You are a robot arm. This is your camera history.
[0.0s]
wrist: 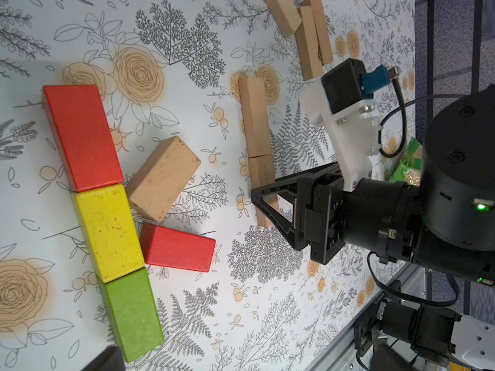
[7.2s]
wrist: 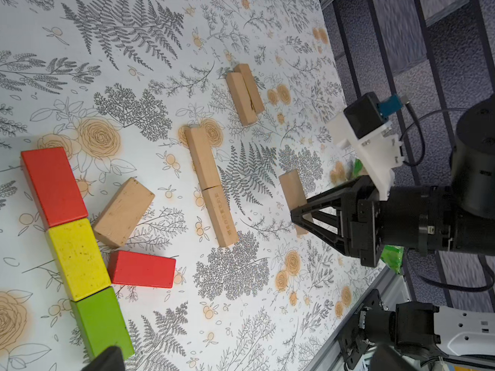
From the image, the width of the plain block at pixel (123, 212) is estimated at 3 cm.
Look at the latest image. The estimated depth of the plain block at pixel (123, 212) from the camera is 24 cm.
